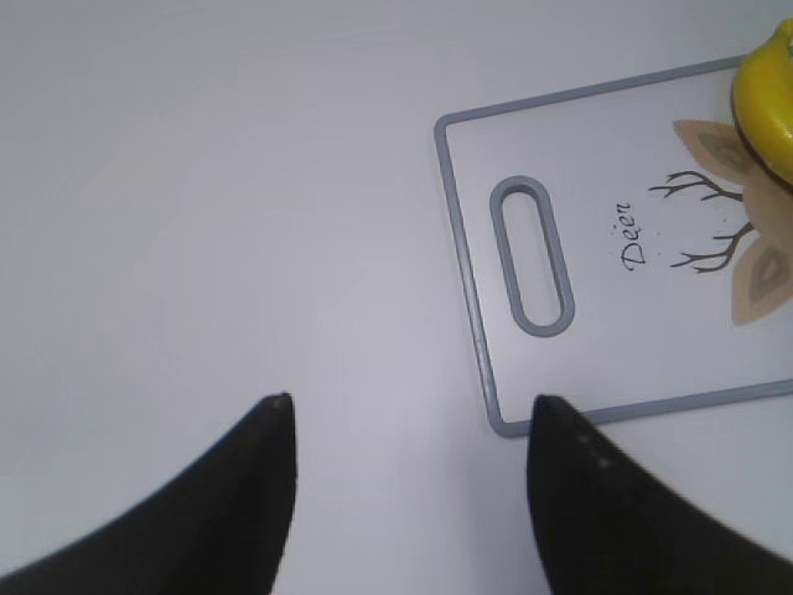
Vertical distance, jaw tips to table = 27.7 cm
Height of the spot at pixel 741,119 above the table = 1.6 cm
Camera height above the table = 40.0 cm
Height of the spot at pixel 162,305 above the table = 0.0 cm
